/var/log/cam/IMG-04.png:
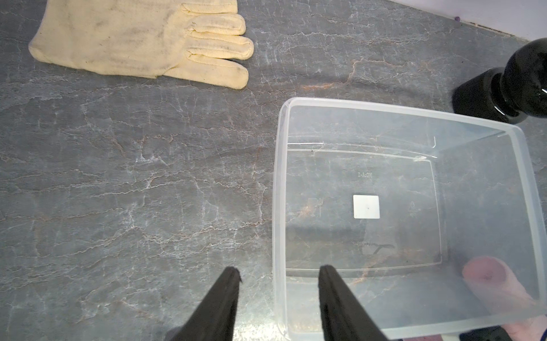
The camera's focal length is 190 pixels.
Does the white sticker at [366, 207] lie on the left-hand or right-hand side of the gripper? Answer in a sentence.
I'm going with right.
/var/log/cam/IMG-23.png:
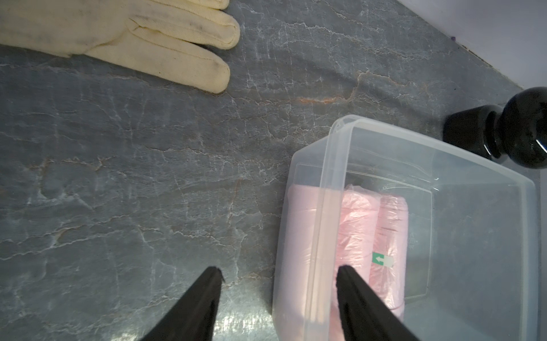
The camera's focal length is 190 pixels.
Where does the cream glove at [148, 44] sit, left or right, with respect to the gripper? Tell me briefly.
Looks like left.
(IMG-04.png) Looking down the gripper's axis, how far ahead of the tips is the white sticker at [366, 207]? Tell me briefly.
Estimated 157 millimetres.
